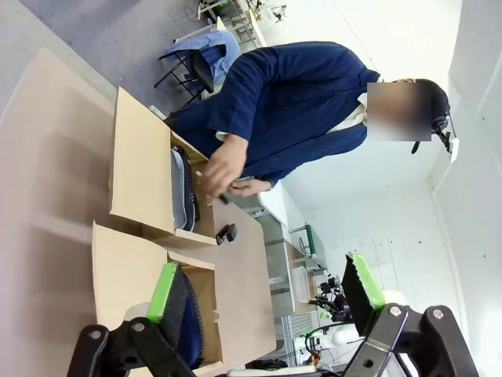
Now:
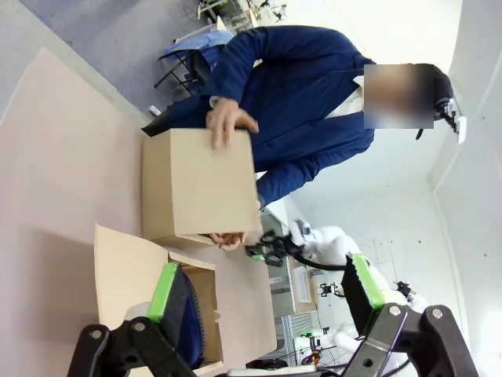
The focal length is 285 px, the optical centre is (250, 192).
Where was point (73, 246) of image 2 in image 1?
[72, 245]
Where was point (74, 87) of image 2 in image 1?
[74, 86]
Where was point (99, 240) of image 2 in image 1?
[97, 240]
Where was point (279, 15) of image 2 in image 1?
[279, 15]
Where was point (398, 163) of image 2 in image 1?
[398, 164]
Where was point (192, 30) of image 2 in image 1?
[192, 30]
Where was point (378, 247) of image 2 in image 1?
[378, 248]
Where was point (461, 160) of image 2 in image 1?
[461, 160]
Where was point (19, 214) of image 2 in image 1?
[17, 213]
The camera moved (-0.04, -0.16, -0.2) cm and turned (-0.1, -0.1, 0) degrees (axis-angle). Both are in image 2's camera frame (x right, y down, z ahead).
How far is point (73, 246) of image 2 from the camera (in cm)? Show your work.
Same point in image 1: (72, 245)
Lens distortion: too large to triangulate
Estimated depth ≈ 39.6 cm
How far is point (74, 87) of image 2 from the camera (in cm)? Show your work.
Same point in image 1: (74, 86)
Lens distortion: too large to triangulate
Estimated depth ≈ 45.6 cm
